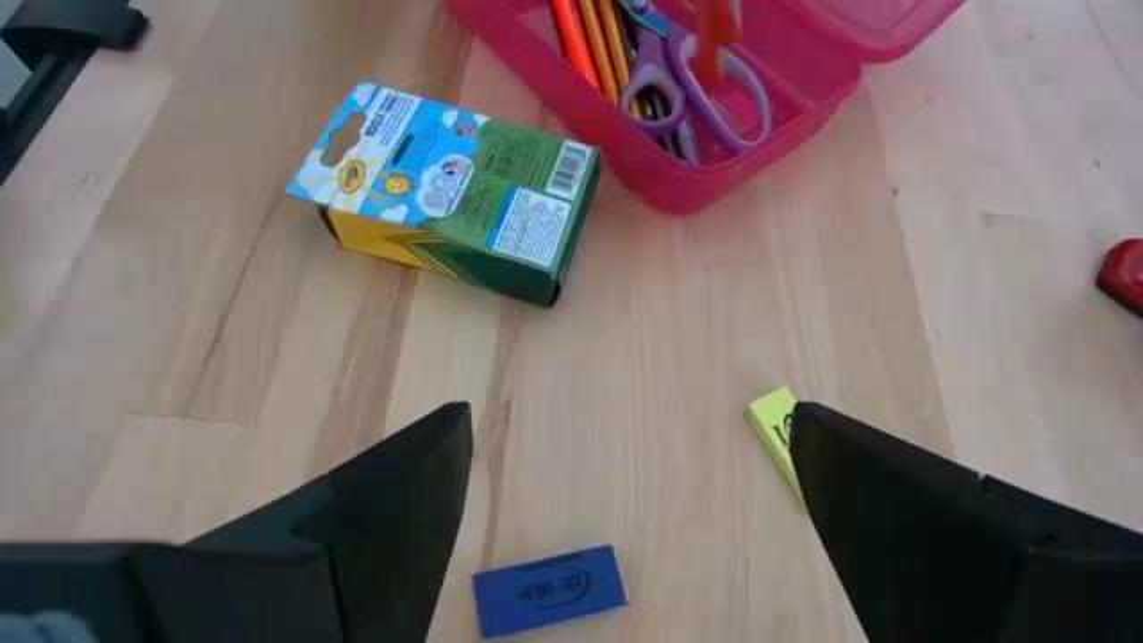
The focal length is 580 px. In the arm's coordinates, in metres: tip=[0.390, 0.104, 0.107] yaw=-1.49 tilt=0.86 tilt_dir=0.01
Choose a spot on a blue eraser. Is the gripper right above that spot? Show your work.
Blue eraser: pixel (549, 586)
Where the gripper would land: (576, 526)
Offset right in the image: about -0.010 m
Offset up in the image: about -0.021 m
Image right, in the arm's axes = (cos(yaw), sin(yaw)) = (cos(-1.49), sin(-1.49)) = (0.081, -0.997)
Image up, in the arm's axes = (-sin(yaw), cos(yaw)) = (0.997, 0.081)
Move = offset right * image right + offset up * image up = -0.010 * (0.081, -0.997) + (-0.021) * (0.997, 0.081) = (-0.022, 0.008) m
Target = tip + move = (0.390, 0.104) + (-0.022, 0.008) = (0.368, 0.112) m
Distance to move = sqrt((-0.022)^2 + 0.008^2) = 0.023 m
Lined up (within 0.02 m)? 0.023 >= 0.02, so no
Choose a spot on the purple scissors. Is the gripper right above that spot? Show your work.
Purple scissors: pixel (688, 90)
Where the gripper would land: (576, 526)
Offset right in the image: about 0.056 m
Offset up in the image: about 0.209 m
Image right, in the arm's axes = (cos(yaw), sin(yaw)) = (cos(-1.49), sin(-1.49)) = (0.081, -0.997)
Image up, in the arm's axes = (-sin(yaw), cos(yaw)) = (0.997, 0.081)
Move = offset right * image right + offset up * image up = 0.056 * (0.081, -0.997) + 0.209 * (0.997, 0.081) = (0.213, -0.039) m
Target = tip + move = (0.390, 0.104) + (0.213, -0.039) = (0.603, 0.065) m
Distance to move = sqrt(0.213^2 + (-0.039)^2) = 0.217 m
Lined up (within 0.02 m)? 0.217 >= 0.02, so no
